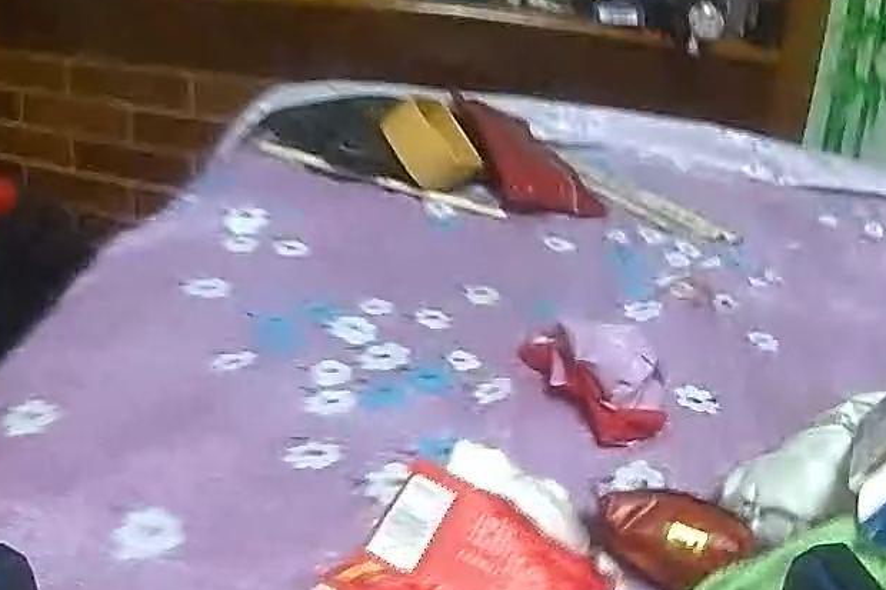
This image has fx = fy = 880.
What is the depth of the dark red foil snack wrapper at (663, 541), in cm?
29.3
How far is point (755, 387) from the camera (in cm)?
42.8
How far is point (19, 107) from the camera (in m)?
1.150
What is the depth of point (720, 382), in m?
0.431
